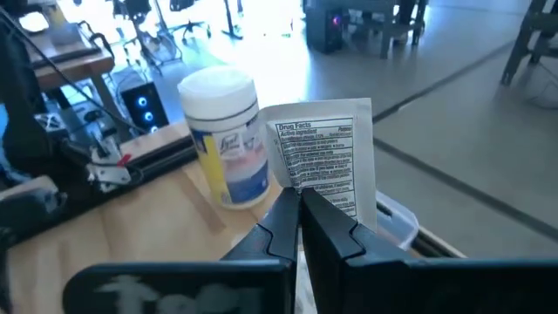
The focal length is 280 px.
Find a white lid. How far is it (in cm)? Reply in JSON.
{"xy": [217, 88], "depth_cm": 36.7}
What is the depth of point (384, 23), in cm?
301.6
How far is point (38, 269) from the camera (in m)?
0.42
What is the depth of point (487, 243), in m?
1.29
